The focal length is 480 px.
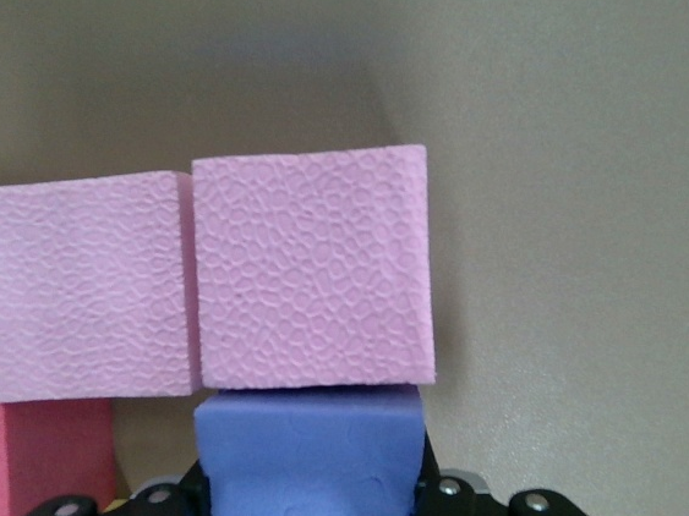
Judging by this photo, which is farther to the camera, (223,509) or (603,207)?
(603,207)

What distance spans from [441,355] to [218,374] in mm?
87

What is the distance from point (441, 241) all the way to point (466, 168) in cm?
2.9

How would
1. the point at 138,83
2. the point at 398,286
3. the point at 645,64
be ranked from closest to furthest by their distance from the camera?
the point at 398,286 < the point at 645,64 < the point at 138,83

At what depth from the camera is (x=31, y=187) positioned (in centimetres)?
14.0

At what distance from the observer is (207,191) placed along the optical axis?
0.125 m

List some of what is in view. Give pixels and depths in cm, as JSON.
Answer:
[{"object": "pink block", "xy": [313, 268], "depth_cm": 12.1}, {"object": "purple block", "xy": [307, 462], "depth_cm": 12.0}]

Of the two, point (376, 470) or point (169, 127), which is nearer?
point (376, 470)

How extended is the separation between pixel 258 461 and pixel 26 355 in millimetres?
76

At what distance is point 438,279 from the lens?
17.7cm

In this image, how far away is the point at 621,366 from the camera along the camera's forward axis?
6.63 inches

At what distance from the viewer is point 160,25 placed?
0.192 m

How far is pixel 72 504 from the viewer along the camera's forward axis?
10.5 cm

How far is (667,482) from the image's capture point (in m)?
0.166

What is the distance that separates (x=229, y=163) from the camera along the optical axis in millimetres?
124

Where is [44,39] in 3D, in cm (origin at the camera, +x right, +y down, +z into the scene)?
(-12.3, -9.0, 19.8)

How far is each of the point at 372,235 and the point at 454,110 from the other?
0.084 m

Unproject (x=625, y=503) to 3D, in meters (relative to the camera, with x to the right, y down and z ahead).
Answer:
(0.103, 0.090, 0.168)
